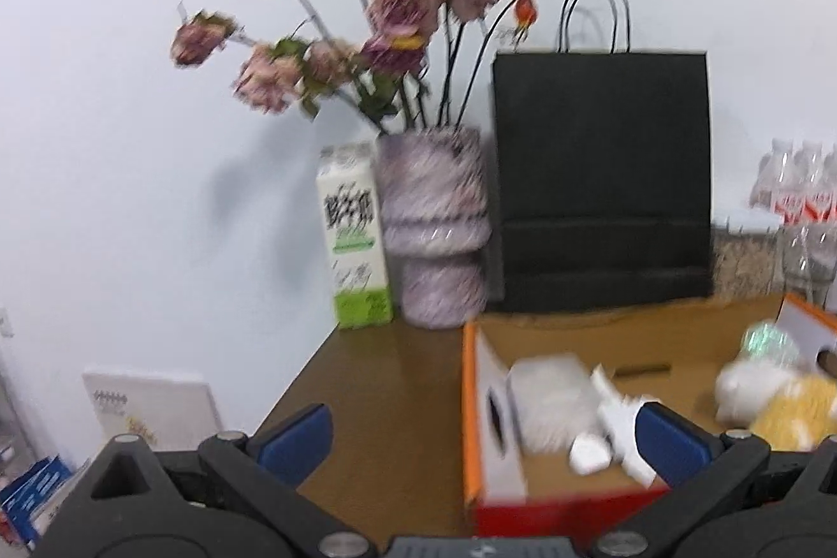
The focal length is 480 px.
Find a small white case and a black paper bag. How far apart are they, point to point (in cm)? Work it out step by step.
Small white case: at (587, 451), depth ~ 32.0 cm
Black paper bag: at (600, 175), depth ~ 52.8 cm
Offset in the image plane ~ 25.4 cm
Depth offset = 52.8 - 32.0 = 20.8 cm
Distance = sqrt(offset in the image plane**2 + depth offset**2) = sqrt(25.4**2 + 20.8**2) = 32.8 cm
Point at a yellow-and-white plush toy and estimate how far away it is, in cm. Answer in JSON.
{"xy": [782, 405], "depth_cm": 27.4}
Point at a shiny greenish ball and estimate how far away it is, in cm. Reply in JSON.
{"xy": [770, 343], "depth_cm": 36.2}
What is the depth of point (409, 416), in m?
0.413
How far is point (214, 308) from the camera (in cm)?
74.3
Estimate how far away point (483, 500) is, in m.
0.212
